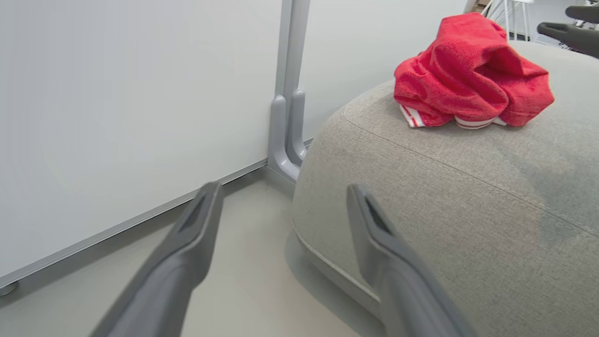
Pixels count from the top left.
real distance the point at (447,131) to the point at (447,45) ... 9.7 cm
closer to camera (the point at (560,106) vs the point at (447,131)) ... the point at (447,131)
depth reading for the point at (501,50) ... 33.9 cm
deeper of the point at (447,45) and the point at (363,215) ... the point at (447,45)
